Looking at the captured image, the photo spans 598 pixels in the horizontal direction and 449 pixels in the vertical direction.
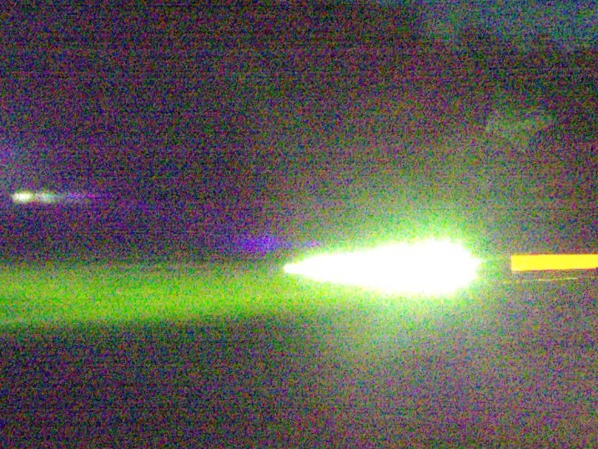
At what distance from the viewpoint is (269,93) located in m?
30.2

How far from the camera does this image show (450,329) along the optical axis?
4.53m

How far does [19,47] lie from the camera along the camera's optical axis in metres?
26.3

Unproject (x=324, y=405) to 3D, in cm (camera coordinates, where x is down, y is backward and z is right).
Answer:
(73, -354, 10)

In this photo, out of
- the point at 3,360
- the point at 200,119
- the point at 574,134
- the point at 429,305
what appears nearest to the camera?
the point at 3,360

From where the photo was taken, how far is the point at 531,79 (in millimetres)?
49370

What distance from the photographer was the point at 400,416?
12.6ft

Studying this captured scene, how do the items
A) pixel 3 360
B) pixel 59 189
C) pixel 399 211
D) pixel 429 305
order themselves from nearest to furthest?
pixel 3 360
pixel 429 305
pixel 59 189
pixel 399 211

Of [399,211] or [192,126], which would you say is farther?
[399,211]

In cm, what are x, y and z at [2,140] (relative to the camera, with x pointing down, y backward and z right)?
(-261, -2537, -954)

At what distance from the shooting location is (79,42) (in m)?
29.8

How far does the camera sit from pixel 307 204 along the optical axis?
28296 mm

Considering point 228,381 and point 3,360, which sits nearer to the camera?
point 3,360

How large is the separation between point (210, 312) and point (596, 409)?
2.39 metres

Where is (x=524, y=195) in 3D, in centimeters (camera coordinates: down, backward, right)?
(-130, -4032, 1027)

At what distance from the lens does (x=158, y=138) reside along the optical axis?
2846 centimetres

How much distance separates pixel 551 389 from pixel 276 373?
5.58 ft

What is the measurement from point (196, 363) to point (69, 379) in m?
0.57

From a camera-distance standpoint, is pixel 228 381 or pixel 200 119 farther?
pixel 200 119

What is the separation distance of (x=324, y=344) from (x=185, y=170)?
84.3 ft

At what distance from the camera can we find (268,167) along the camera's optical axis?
1182 inches

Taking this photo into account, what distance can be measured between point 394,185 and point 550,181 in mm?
10912

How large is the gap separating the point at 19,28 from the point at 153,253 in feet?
28.4
